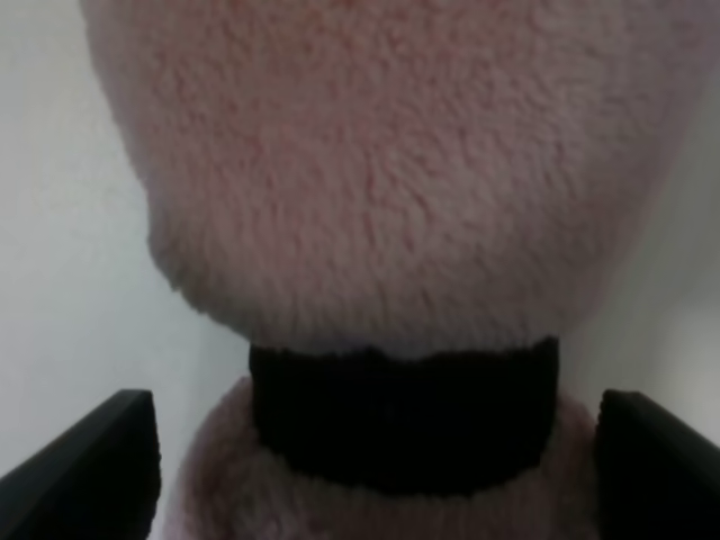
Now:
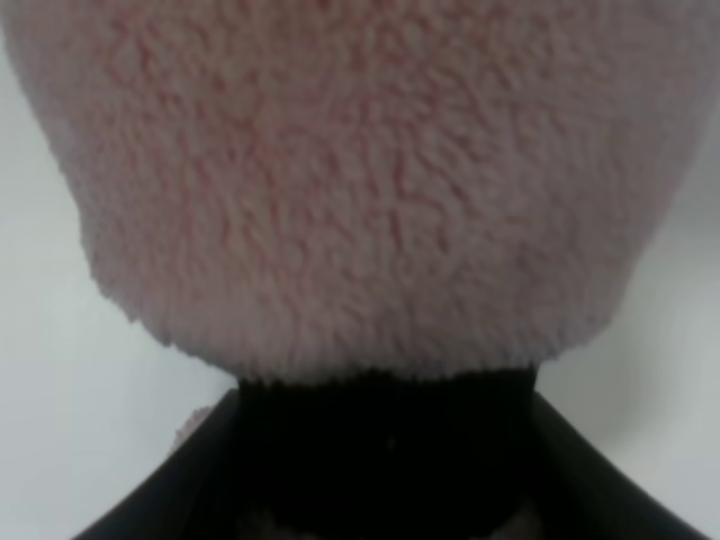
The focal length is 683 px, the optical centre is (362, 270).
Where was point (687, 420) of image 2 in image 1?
out of view
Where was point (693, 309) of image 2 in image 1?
out of view
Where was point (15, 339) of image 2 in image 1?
out of view
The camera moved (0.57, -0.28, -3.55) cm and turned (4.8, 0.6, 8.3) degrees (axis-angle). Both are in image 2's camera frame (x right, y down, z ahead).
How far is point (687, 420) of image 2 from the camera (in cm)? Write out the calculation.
Match in image 1: out of view, so can't triangulate
Estimated depth ≈ 21.5 cm
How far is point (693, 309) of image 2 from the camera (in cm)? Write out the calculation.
Match in image 1: out of view, so can't triangulate
Estimated depth ≈ 20.3 cm
